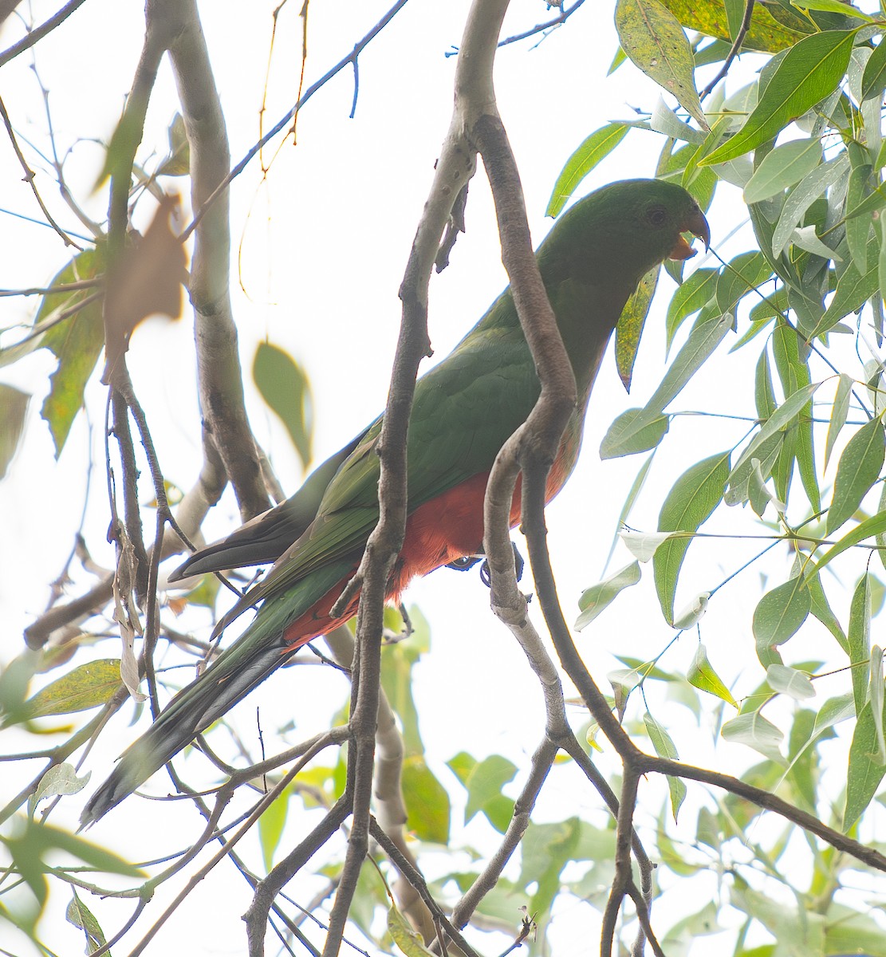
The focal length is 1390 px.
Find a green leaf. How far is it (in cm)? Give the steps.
Pixel: (67, 341)
Edge pixels: (56, 456), (80, 254)
Span in the image = √((80 − 56)² + (456 − 254)²) = 203 px
Actual span ≈ 8.2 cm
Depth = focal length × actual span / span in the image = 1390 × 8.2 / 203 = 56.1 cm
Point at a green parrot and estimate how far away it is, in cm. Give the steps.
Pixel: (435, 461)
Edge pixels: (81, 820), (684, 193)
Span in the image = √((684 − 81)² + (820 − 193)²) = 870 px
Actual span ≈ 41.9 cm
Depth = focal length × actual span / span in the image = 1390 × 41.9 / 870 = 66.9 cm
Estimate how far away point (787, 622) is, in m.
0.516
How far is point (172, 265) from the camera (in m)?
0.324
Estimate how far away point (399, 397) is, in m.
0.473
